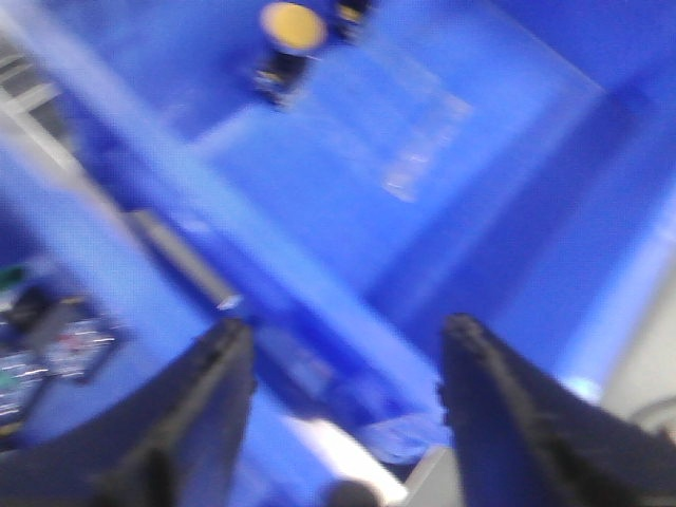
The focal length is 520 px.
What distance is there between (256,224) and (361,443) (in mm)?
186

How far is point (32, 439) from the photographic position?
0.327 m

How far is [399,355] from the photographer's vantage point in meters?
0.218

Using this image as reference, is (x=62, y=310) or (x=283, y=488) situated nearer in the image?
(x=283, y=488)

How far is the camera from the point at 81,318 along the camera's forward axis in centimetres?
33.6

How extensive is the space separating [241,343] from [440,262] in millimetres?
344

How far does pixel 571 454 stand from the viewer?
6.2 cm

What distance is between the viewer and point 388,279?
41.8 centimetres

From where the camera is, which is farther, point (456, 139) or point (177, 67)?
point (456, 139)

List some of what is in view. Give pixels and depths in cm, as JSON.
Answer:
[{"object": "yellow button", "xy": [292, 27], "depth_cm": 39.8}]

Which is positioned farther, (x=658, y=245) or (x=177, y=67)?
(x=177, y=67)

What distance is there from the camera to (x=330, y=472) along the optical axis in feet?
0.656

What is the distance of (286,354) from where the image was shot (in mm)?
367

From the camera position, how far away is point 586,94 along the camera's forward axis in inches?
21.51

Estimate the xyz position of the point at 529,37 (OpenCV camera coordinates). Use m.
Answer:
(0.205, -0.209, 0.564)

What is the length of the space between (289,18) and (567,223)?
294 millimetres

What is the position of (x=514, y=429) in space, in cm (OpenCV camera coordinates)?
(2.5, 2.8, 7.4)

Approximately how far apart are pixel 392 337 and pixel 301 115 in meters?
0.299
